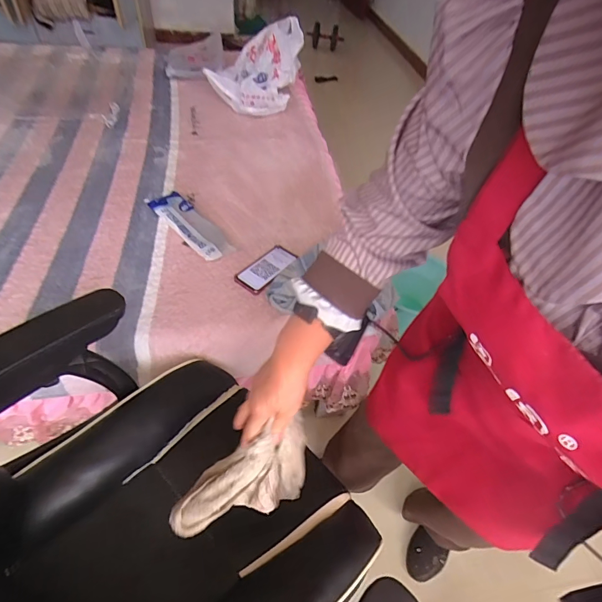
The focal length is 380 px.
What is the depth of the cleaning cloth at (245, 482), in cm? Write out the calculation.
Edge pixels: (171, 530), (304, 430)
Physical size across the view ≈ 21.6 cm
Apparent size = √((304 - 171)² + (530 - 430)²) = 166 px
Depth = focal length · physical size / apparent size = 380 · 21.6 / 166 = 49.4 cm
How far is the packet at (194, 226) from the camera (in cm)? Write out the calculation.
Edge pixels: (161, 196), (222, 256)
Physical size across the view ≈ 23.0 cm
Apparent size = √((222 - 161)² + (256 - 196)²) = 86 px
Depth = focal length · physical size / apparent size = 380 · 23.0 / 86 = 101.6 cm
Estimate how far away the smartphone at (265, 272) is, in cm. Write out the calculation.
Edge pixels: (243, 287), (287, 250)
Physical size across the view ≈ 14.2 cm
Apparent size = √((287 - 243)² + (287 - 250)²) = 57 px
Depth = focal length · physical size / apparent size = 380 · 14.2 / 57 = 94.7 cm
